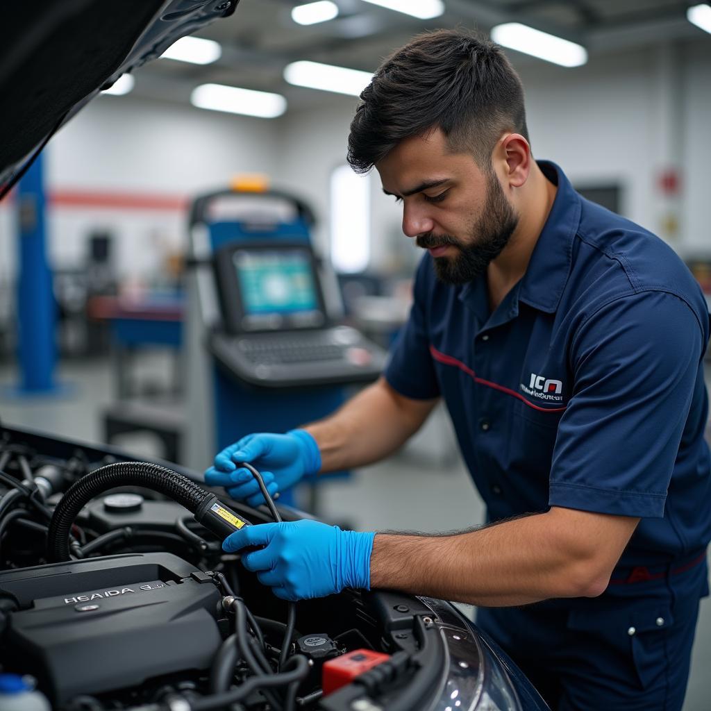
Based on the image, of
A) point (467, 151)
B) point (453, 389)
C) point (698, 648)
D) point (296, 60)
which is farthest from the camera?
point (296, 60)

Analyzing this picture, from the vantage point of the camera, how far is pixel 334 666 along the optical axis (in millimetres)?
731

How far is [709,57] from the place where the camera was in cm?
783

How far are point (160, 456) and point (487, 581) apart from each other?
3.37 m

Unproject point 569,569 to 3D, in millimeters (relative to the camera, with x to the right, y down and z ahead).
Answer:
(256, 256, 915)

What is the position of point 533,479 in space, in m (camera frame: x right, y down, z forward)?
(0.28, 0.19, 1.19)

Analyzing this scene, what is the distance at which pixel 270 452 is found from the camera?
1314mm

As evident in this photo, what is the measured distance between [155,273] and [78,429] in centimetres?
594

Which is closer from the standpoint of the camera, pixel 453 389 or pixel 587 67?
pixel 453 389

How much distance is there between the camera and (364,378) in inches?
105

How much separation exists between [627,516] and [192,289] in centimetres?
205

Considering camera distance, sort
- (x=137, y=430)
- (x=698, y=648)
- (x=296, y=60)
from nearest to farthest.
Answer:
1. (x=698, y=648)
2. (x=137, y=430)
3. (x=296, y=60)

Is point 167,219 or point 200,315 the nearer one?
point 200,315

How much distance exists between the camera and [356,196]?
11469 mm

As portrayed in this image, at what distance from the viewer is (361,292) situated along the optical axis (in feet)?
22.9

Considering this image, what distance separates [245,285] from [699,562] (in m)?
1.87

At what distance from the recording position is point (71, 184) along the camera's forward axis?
10.2 metres

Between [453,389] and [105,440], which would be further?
[105,440]

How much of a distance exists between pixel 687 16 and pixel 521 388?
659 cm

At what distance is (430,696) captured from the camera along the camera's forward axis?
698 mm

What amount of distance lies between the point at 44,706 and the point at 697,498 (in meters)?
0.95

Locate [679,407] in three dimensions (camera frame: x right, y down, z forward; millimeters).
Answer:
(407, 66, 959)

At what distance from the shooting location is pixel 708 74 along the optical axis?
310 inches
